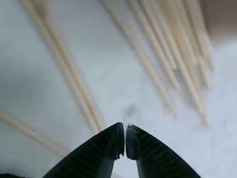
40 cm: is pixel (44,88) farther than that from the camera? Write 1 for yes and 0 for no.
0
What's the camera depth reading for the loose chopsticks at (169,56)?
The camera is separated from the loose chopsticks at (169,56) by 19.5 cm.
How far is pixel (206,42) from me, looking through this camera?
In camera coordinates, pixel (206,42) has a depth of 19.9 cm.
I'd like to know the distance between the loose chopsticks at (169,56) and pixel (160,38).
Between the loose chopsticks at (169,56) and pixel (160,38), the distance is 1.7 cm.
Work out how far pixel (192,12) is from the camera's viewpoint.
The camera is separated from pixel (192,12) by 19.3 cm.
